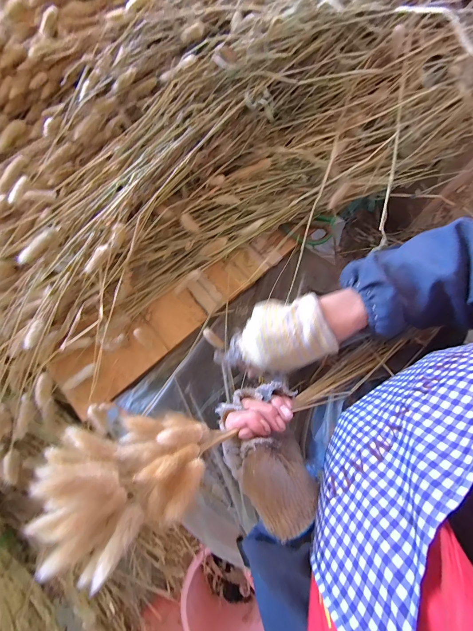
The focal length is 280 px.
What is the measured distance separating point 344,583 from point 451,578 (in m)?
0.08

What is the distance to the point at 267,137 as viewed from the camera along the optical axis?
0.40 meters

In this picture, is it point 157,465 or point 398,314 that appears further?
point 398,314

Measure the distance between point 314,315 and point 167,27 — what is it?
42.2 cm

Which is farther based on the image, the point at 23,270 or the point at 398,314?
the point at 23,270

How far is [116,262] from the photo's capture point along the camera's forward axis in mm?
398

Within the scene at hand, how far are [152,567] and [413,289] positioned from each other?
723 millimetres

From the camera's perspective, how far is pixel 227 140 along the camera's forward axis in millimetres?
387

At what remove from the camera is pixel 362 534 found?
0.615 ft

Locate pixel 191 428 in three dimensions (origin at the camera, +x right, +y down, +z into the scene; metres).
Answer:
(-0.038, 0.096, 0.236)

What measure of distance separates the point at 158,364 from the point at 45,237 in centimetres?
22.7

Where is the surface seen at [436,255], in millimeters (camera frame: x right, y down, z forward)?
(222, -66, 311)

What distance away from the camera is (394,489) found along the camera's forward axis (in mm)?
194

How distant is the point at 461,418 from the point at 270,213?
12.78 inches

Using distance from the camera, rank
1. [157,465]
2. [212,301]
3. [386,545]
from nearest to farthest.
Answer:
1. [386,545]
2. [157,465]
3. [212,301]

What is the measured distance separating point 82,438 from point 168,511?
9.1cm

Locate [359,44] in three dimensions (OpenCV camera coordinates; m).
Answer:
(0.175, -0.386, 0.398)

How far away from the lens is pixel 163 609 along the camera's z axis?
56.7cm

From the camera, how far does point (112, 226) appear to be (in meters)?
0.35

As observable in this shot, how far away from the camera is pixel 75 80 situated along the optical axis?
403 millimetres

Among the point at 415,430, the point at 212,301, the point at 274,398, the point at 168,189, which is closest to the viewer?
the point at 415,430

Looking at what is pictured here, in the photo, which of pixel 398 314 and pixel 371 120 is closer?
pixel 398 314

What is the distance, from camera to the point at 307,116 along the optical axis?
0.43 metres
